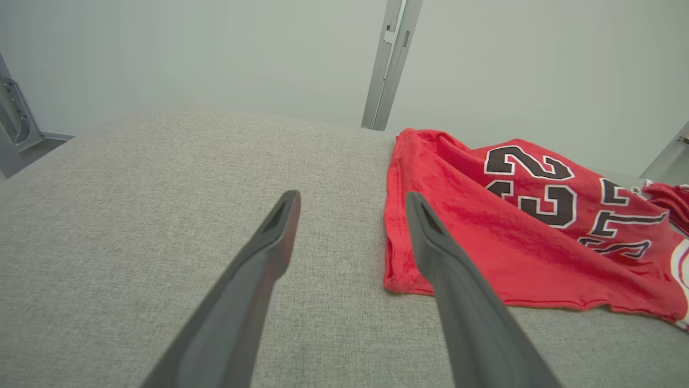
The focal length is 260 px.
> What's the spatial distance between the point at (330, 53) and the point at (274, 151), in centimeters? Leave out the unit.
44
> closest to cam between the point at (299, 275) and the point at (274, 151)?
point at (299, 275)
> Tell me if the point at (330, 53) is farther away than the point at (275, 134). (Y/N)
Y
